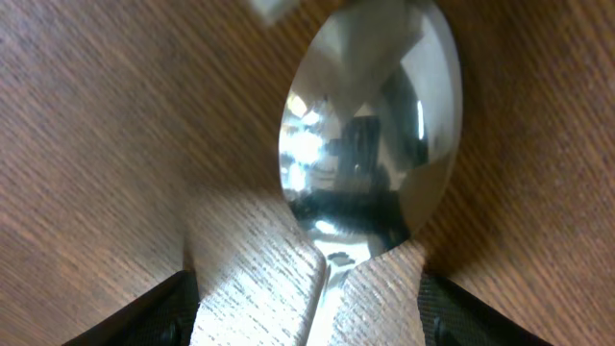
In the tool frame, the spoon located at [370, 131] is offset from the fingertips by 1.6 cm to the right, 4.8 cm up and 0.3 cm forward.
